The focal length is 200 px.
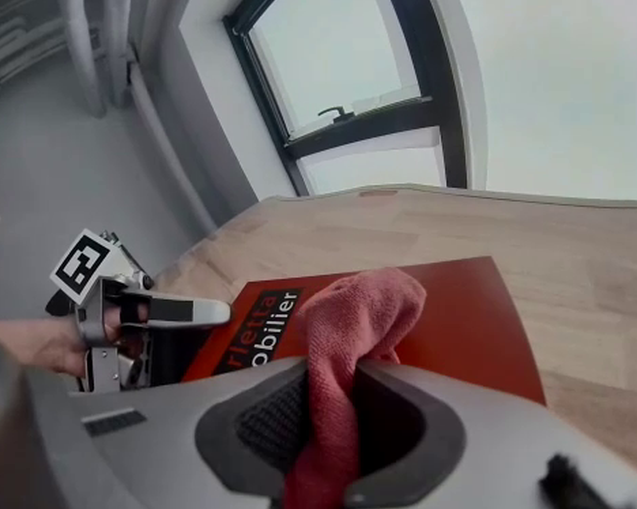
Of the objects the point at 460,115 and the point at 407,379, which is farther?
the point at 460,115

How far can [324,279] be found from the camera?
19.3 centimetres

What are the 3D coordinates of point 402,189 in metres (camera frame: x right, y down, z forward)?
(0.202, -0.158, 0.462)

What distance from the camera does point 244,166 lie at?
1028 mm

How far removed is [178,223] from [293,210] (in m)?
1.64

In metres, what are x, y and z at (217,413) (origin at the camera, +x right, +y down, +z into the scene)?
(-0.031, 0.047, 0.050)

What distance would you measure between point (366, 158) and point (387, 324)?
3.078 feet

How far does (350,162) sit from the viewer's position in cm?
96.3

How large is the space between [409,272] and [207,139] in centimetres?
142.9

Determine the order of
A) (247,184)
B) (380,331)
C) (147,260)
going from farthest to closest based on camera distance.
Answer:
1. (147,260)
2. (247,184)
3. (380,331)

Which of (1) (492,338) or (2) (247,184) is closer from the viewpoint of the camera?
(1) (492,338)

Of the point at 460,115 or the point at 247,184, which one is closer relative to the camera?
the point at 460,115

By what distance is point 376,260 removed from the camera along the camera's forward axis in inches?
11.36

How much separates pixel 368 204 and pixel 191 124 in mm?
1417

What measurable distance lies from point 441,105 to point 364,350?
73.4 cm

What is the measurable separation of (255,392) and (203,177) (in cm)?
176.0

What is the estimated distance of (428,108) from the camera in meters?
0.53

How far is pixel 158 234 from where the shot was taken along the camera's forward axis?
5.350ft

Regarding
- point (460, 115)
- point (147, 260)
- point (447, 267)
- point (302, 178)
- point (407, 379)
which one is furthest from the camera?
point (147, 260)

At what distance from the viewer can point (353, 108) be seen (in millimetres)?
792

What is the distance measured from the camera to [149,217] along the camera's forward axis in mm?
1558

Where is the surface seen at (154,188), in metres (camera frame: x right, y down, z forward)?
(-1.471, -0.581, 1.542)

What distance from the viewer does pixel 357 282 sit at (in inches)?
4.28
